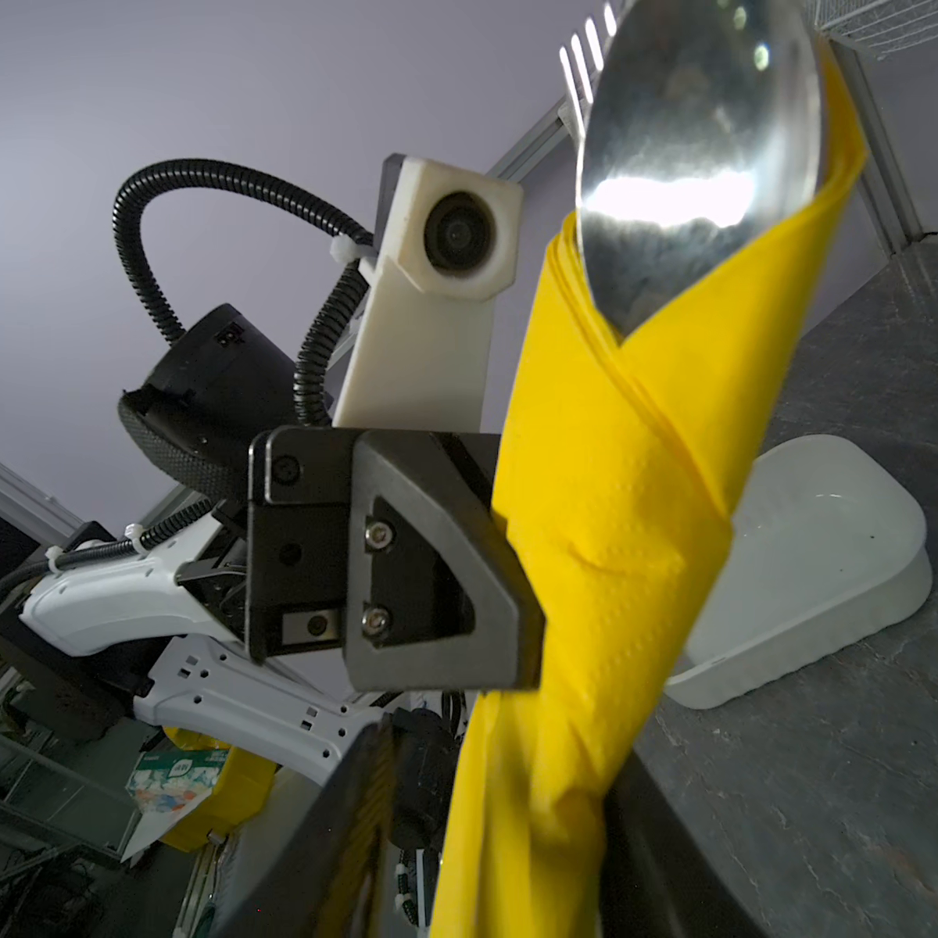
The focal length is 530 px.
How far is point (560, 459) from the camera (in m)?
0.083
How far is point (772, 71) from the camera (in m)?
0.060
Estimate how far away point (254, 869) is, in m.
0.699
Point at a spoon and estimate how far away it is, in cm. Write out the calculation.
Location: (696, 162)
Opposite edges: (579, 168), (821, 168)
Size in the image = 821 - 579 = 242 px
Real size ~ 3.1 cm
Distance = focal length * real size / size in the image = 530 * 3.1 / 242 = 6.8 cm
